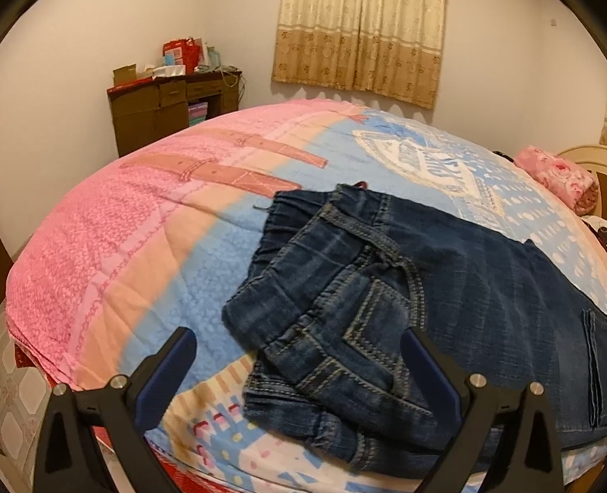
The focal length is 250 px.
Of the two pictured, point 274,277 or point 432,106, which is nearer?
point 274,277

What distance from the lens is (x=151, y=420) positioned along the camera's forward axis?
55mm

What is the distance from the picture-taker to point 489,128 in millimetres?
1628

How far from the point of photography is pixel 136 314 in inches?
5.48

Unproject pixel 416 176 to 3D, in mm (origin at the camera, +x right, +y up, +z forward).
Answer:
(194, 122, 381)

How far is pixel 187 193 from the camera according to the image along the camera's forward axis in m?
0.230

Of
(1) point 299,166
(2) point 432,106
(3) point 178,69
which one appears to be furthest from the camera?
(2) point 432,106

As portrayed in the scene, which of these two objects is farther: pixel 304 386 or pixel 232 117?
pixel 232 117

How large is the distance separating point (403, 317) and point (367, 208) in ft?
0.298

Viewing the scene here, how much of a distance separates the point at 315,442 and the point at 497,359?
0.430 ft

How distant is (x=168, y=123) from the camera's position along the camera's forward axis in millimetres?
1375

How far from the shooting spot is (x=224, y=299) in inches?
6.38

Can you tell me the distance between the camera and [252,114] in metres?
0.463

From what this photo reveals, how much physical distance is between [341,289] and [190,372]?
10.7cm

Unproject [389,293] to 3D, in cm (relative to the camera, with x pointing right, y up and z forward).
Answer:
(5.8, -3.2, 15.8)

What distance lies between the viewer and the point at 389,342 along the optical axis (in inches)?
5.32

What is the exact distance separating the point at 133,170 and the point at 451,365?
370 millimetres

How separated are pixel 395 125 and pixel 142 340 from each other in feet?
2.964

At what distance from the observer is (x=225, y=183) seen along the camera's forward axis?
10.02 inches

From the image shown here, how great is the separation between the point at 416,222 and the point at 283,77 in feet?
7.625

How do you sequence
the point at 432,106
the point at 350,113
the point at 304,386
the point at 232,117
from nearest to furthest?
the point at 304,386 → the point at 232,117 → the point at 350,113 → the point at 432,106

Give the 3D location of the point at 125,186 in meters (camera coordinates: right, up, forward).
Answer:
(-0.213, 0.076, 0.234)

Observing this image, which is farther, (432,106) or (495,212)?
(432,106)
